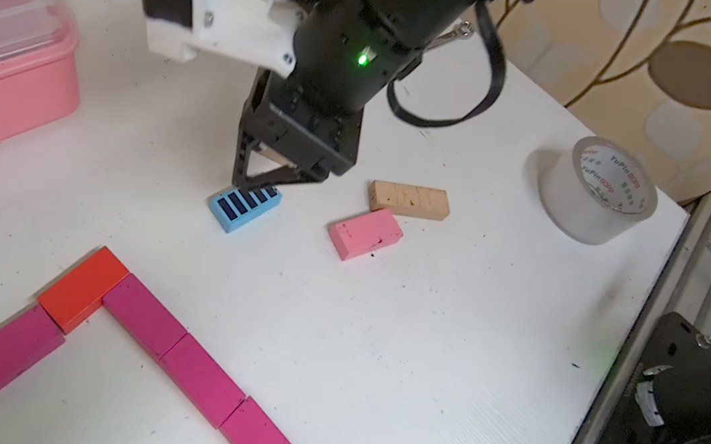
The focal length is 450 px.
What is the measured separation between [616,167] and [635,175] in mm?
18

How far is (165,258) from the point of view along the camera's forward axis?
327 mm

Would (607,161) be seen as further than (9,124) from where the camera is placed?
Yes

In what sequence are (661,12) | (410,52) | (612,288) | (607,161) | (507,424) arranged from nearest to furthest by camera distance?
(410,52)
(507,424)
(612,288)
(607,161)
(661,12)

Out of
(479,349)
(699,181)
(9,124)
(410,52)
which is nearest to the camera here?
(410,52)

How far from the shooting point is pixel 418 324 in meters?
0.390

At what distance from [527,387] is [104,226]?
1.207ft

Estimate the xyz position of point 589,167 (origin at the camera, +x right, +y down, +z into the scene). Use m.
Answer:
(0.228, -0.048, 0.527)

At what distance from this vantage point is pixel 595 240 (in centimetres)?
51.2

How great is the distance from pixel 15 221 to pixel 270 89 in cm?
21.7

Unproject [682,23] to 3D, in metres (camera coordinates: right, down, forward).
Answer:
(0.336, -0.194, 0.590)

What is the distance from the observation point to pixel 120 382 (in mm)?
271

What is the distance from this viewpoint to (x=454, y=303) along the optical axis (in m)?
0.415

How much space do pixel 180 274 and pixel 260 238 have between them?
0.075m

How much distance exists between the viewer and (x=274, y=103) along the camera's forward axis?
10.52 inches

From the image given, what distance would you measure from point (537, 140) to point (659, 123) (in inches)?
6.70

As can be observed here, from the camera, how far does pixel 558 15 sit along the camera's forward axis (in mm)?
650

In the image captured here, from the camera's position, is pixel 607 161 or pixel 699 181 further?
pixel 699 181

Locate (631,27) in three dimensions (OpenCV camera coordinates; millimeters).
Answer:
(301, -202, 615)

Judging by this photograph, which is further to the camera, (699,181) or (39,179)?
(699,181)

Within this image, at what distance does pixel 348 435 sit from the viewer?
1.045 ft

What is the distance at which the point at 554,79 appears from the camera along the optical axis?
0.683 metres

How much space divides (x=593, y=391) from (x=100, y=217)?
43.6 cm
